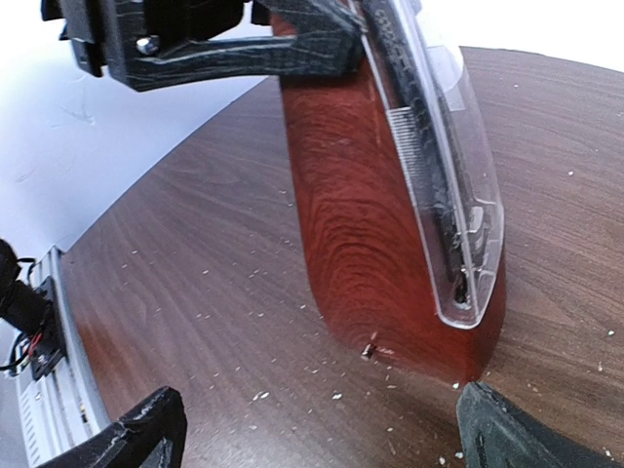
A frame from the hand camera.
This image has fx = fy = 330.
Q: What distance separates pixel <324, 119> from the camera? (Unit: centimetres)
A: It's 10.3 centimetres away.
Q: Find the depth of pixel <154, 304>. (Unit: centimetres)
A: 29.9 centimetres, roughly.
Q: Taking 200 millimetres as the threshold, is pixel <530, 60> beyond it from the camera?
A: yep
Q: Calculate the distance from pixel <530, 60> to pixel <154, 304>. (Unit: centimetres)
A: About 59.3 centimetres.
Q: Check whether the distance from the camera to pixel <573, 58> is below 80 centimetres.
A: yep
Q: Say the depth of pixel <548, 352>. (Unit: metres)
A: Maybe 0.157 metres.
